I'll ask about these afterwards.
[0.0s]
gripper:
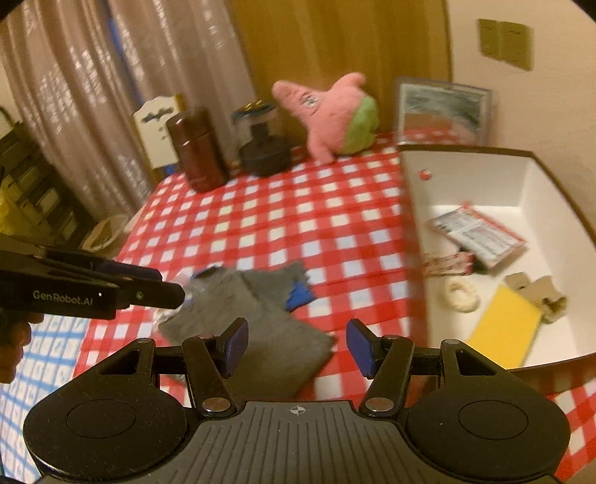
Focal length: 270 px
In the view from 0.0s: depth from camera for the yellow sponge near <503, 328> Its depth is about 9.2 inches.
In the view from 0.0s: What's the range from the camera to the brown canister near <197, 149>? 22.2 inches.
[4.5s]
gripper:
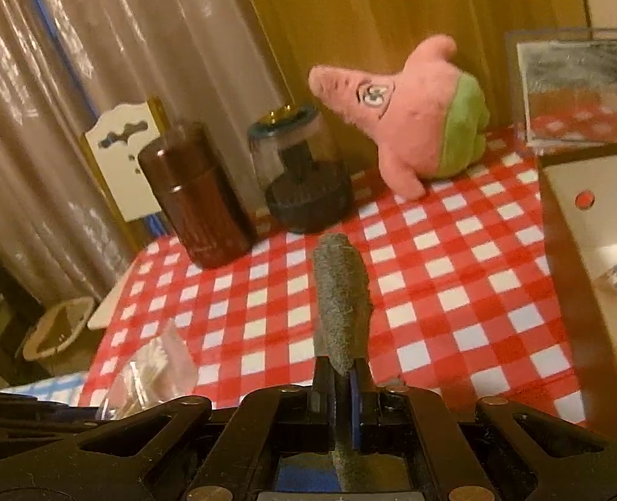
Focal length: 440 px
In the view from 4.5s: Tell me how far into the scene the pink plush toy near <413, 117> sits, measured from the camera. Depth: 21.0 inches.
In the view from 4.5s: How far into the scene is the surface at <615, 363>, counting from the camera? It's roughly 7.0 inches from the lens.
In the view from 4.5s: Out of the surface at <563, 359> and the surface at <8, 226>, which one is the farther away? Farther: the surface at <8, 226>
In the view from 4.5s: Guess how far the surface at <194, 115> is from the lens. Somewhere near 57.7 inches.
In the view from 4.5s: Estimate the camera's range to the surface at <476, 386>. 13.1 inches from the camera.
